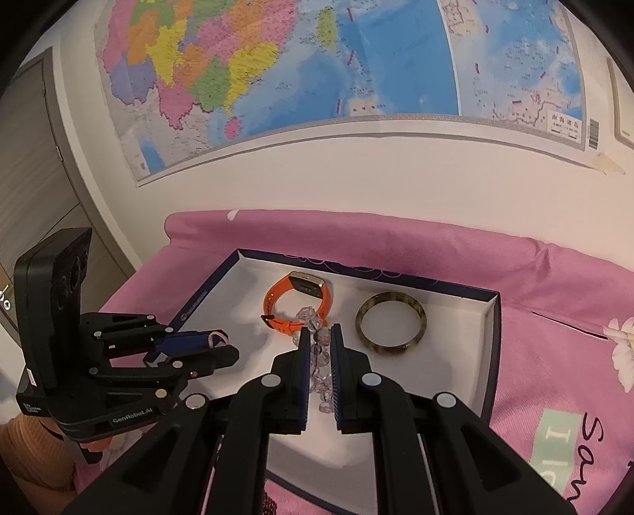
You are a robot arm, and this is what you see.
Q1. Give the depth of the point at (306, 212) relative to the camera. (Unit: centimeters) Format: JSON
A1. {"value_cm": 31.6}

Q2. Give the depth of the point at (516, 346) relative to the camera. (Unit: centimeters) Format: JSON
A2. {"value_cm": 15.1}

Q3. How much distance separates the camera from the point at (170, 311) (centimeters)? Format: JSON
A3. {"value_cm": 30.1}

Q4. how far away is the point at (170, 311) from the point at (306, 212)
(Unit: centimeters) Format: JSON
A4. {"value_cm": 24.0}

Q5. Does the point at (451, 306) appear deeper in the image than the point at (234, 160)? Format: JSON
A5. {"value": false}

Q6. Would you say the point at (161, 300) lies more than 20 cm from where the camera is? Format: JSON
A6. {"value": true}

